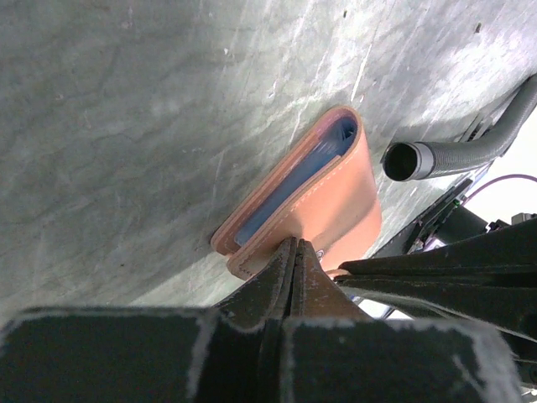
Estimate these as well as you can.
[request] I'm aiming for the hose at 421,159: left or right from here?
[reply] Right, I think.
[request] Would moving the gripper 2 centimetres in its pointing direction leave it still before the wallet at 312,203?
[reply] no
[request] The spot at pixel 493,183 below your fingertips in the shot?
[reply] No.
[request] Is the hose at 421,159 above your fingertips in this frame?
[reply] Yes.
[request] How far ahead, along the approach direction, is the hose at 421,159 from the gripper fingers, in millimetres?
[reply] The hose at 421,159 is 74 millimetres ahead.
